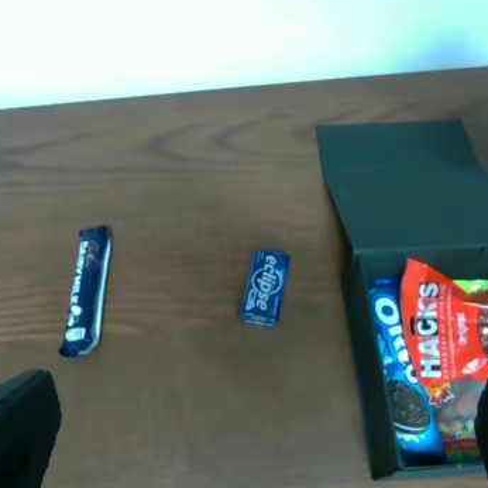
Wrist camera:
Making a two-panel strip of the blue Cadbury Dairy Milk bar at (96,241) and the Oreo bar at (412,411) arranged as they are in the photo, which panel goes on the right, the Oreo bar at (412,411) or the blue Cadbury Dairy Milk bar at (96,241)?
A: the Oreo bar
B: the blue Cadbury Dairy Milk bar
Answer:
A
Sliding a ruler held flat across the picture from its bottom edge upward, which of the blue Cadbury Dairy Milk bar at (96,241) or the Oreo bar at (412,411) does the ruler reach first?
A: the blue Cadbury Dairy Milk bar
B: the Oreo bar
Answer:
B
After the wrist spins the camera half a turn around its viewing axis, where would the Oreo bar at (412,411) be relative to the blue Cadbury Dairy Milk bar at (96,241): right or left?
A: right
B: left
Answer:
B
